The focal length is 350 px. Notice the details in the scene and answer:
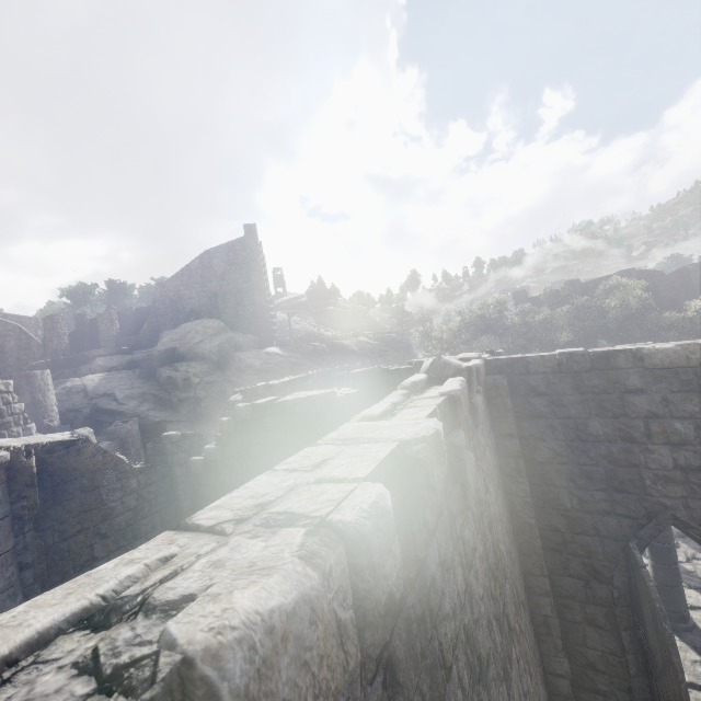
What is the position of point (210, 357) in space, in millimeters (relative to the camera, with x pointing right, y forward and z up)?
(-11405, 28625, -581)

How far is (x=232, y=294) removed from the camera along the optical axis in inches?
1417

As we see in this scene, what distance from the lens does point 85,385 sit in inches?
1028

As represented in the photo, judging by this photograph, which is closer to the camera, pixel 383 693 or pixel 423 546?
pixel 383 693

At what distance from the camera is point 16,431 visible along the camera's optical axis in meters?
14.5

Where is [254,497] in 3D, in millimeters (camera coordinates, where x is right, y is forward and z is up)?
(-421, 1541, -648)

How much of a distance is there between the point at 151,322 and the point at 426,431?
126 ft

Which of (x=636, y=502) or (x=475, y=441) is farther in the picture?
(x=636, y=502)

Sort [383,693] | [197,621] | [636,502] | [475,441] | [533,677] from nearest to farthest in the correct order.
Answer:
[197,621], [383,693], [475,441], [533,677], [636,502]

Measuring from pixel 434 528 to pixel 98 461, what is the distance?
10.1 m

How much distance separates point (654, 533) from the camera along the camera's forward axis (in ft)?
18.7

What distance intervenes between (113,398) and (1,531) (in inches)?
832

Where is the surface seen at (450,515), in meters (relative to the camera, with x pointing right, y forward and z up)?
(0.81, 2.83, -1.33)

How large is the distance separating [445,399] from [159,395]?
2800 centimetres

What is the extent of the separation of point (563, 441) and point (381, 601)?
20.6ft

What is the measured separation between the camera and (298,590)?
88 cm

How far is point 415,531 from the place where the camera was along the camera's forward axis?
204 centimetres

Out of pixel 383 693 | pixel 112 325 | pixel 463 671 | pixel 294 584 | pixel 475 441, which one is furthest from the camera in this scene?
pixel 112 325

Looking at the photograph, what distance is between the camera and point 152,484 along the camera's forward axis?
10.3 metres

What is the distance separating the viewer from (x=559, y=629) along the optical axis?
6.20 meters

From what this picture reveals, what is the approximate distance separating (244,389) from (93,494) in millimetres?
5928

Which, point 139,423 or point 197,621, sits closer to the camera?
point 197,621

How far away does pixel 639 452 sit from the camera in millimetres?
5773
